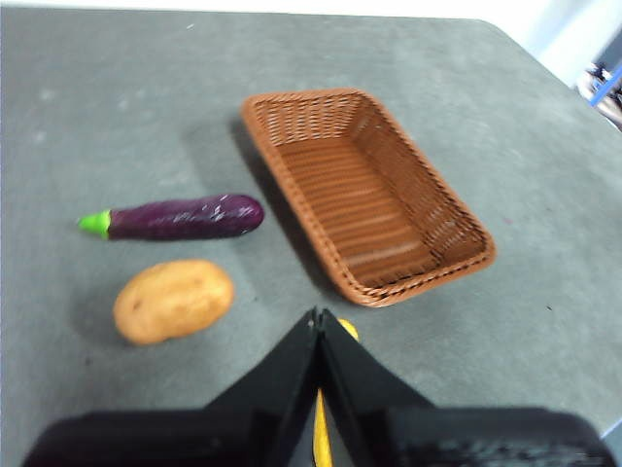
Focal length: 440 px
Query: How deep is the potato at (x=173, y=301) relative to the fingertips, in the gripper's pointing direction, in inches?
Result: 7.4 in forward.
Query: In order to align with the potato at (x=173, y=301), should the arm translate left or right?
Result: It's left for the potato at (x=173, y=301).
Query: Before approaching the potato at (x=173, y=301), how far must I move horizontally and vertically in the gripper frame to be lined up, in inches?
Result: It's 4.4 in left and 3.8 in down in the gripper's frame.
